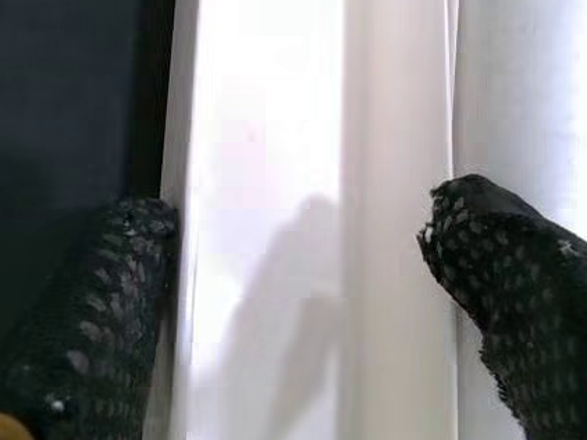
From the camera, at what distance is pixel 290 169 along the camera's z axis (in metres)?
0.125

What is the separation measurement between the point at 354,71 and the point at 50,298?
95mm

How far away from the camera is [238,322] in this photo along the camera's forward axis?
0.372 ft

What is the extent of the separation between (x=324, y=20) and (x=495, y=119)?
0.187 ft

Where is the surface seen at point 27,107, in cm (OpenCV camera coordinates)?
(-5.6, -2.3, 11.4)

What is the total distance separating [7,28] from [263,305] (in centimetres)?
8.2

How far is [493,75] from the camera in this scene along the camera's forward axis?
0.324ft

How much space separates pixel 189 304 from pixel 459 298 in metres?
0.047

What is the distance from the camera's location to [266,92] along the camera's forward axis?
0.125 meters

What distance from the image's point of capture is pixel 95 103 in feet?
0.394

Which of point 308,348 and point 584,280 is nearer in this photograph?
point 584,280

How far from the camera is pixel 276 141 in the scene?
0.409ft

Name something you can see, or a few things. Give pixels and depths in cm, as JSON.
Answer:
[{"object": "leg", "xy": [544, 20], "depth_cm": 9.5}]

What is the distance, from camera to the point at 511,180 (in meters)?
0.097

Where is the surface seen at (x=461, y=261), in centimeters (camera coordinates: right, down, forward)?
(2.5, 0.6, 8.8)

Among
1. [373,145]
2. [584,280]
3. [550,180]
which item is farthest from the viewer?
[373,145]

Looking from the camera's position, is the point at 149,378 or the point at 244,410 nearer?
the point at 149,378

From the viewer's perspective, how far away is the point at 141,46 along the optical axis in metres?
0.128
